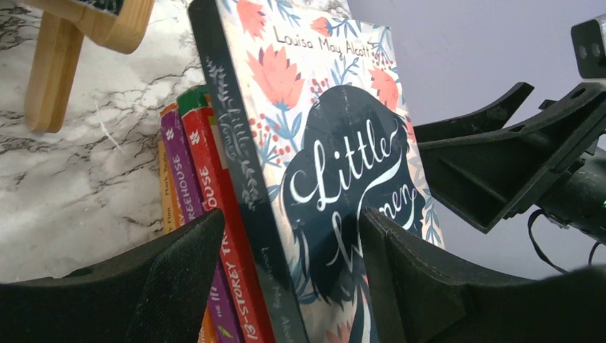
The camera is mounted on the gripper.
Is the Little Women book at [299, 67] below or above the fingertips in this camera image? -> Above.
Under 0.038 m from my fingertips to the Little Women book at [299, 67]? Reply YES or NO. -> NO.
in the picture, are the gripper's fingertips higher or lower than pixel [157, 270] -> Higher.
